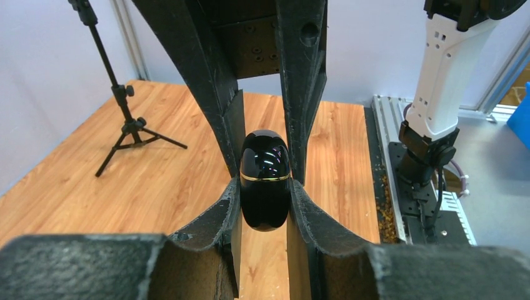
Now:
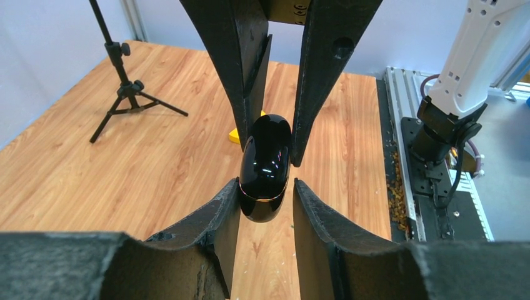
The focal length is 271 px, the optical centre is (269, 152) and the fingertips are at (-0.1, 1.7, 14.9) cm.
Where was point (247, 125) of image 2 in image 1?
[232, 147]
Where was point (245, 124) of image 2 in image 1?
[229, 147]
